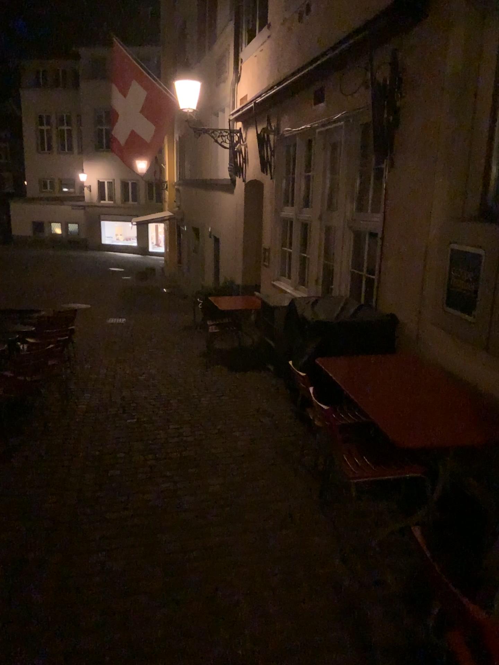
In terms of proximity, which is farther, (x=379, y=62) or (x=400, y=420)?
(x=379, y=62)

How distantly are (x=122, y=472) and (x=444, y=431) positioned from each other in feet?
7.20

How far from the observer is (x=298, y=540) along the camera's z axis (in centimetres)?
291

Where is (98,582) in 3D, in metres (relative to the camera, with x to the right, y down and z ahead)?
(-0.70, 1.20, 2.59)

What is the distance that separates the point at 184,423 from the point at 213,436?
1.35 ft

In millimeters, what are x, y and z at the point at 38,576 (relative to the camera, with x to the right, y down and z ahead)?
(-999, 1200, 2643)

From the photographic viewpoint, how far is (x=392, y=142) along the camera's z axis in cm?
446

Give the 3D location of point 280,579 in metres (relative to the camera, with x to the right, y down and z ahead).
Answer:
(0.15, 1.18, 2.57)

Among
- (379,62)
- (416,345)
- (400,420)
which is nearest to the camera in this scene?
(400,420)

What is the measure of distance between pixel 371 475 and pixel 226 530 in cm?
88

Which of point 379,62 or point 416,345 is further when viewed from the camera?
point 379,62

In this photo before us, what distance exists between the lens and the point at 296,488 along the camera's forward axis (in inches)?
140

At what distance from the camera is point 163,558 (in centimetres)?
276

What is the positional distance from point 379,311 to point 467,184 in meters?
1.60

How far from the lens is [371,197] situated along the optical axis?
4.89 m

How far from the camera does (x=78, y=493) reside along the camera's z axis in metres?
3.49

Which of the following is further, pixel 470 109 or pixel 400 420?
pixel 470 109

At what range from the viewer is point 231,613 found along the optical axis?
2344mm

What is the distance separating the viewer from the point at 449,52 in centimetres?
359

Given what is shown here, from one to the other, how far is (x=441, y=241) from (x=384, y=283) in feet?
3.56

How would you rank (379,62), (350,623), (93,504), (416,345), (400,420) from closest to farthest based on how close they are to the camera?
(350,623) → (400,420) → (93,504) → (416,345) → (379,62)

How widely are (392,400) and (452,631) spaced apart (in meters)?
1.65

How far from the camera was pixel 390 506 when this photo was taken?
328 cm
